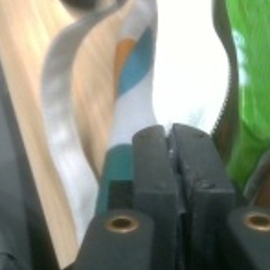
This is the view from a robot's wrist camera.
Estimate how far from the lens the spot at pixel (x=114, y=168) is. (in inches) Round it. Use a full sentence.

Relative to the camera, the spot at pixel (x=114, y=168) sits at a depth of 4 inches.

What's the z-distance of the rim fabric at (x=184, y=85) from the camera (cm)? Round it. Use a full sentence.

Seen from the camera, the rim fabric at (x=184, y=85) lies at a depth of 14 centimetres.

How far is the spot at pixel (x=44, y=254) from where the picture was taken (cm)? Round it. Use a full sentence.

The range from the camera to the spot at pixel (x=44, y=254) is 28 centimetres.

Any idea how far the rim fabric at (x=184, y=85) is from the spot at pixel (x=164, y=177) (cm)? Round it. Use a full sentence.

The distance separating the rim fabric at (x=184, y=85) and the spot at pixel (x=164, y=177) is roughly 6 centimetres.

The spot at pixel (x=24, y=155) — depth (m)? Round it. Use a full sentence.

The estimated depth of the spot at pixel (x=24, y=155) from the camera is 0.33 metres.

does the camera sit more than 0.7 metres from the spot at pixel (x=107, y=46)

no

